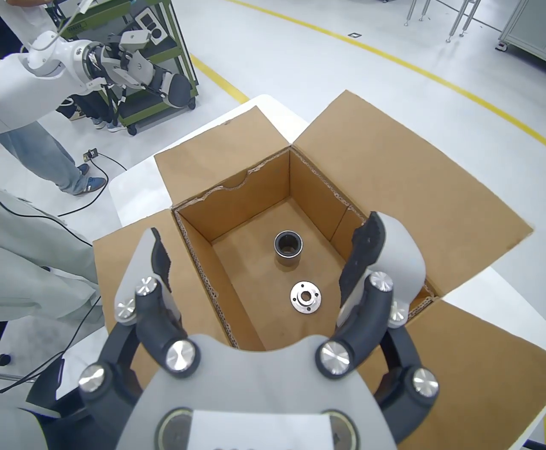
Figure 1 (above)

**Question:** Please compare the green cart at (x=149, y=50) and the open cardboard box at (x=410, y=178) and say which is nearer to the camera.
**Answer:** the open cardboard box

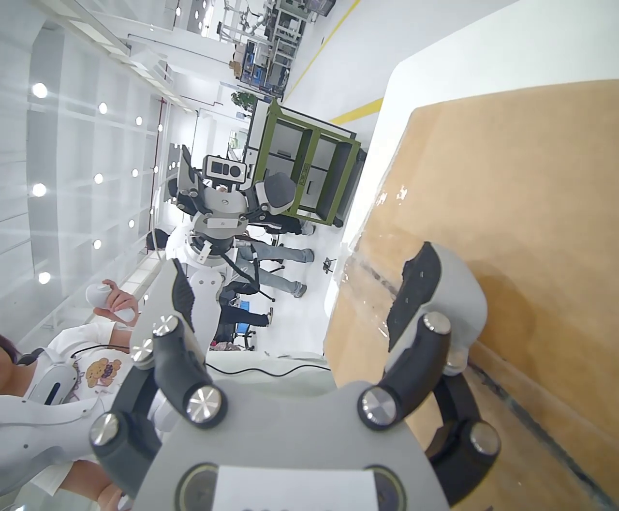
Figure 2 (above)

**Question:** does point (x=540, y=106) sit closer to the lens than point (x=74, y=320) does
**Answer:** yes

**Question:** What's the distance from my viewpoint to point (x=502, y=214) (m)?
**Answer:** 0.10 metres

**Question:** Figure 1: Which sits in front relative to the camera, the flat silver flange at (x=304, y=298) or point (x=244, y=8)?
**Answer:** the flat silver flange at (x=304, y=298)

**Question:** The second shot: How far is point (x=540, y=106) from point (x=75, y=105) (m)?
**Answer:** 5.81 metres

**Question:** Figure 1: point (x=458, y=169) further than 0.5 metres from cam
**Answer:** no

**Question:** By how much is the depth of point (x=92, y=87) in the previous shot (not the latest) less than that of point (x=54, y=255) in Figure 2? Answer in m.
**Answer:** 3.58 metres

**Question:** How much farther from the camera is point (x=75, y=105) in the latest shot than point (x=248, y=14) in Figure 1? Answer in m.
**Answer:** 1.02 metres

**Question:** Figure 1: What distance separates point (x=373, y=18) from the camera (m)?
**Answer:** 2.34 metres

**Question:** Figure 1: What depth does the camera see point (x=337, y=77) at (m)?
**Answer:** 1.78 metres

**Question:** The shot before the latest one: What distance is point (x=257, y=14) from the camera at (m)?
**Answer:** 2.60 metres

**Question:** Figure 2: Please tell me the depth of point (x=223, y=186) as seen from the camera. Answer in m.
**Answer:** 0.36 metres

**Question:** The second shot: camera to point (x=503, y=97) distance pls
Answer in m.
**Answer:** 0.10 metres

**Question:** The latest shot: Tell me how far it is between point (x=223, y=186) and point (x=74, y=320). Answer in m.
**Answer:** 6.10 metres

